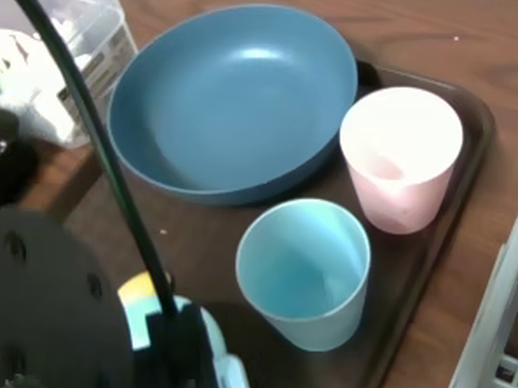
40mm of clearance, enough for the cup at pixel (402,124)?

no

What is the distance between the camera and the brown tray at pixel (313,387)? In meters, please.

0.361m

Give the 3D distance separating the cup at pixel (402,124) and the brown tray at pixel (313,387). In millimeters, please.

181mm

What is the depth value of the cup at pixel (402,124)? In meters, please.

0.380m

